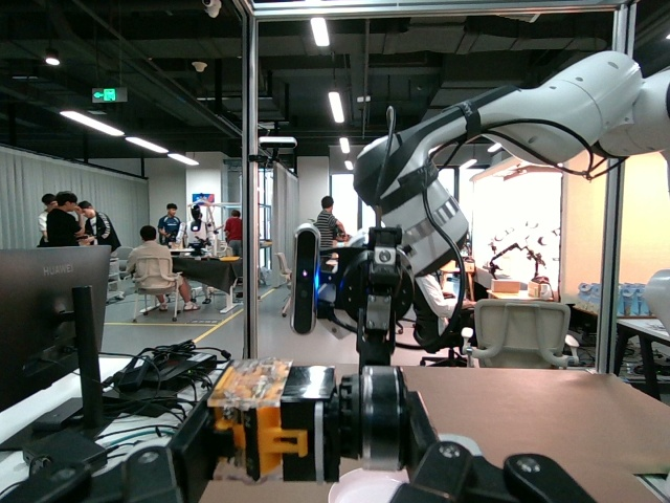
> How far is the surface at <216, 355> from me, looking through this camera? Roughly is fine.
141 centimeters
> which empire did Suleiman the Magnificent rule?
The Ottoman Empire
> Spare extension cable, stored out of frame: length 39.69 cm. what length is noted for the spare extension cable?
39.69 cm
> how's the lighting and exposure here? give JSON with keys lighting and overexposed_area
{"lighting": "indoor, ceiling strip lights", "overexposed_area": "bright area at right, behind the robot arm"}
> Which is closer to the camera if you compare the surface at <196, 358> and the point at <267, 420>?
the point at <267, 420>
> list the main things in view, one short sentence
A white robot arm, a black and orange gripper assembly, a Huawei monitor, tangled cables, office chairs, tables and several people.
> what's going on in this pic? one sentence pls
A white robot arm hangs over a brown tabletop in an open lab or office, with people gathered around tables in the background.
